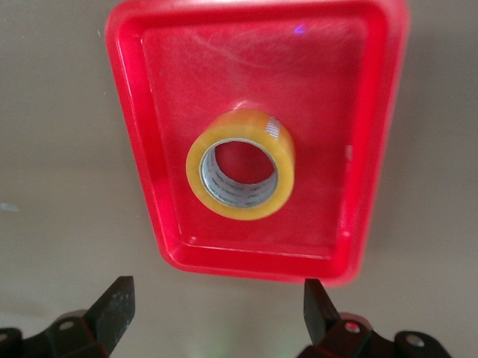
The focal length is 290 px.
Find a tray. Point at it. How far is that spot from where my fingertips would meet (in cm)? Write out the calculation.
Where the fingertips would meet: pixel (221, 285), depth ≈ 16.4 cm
Tray: pixel (321, 89), depth ≈ 28.6 cm
Ahead = object depth − fingertip depth = 28.6 − 16.4 = 12.2 cm
Right of the fingertips ≈ 9.1 cm
Down from the fingertips ≈ -15.0 cm
Distance = √(ahead² + right² + down²) = √(12.2² + 9.1² + (-15.0)²) = 21.4 cm
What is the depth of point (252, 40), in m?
0.275
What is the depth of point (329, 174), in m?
0.331
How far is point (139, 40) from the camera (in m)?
0.289
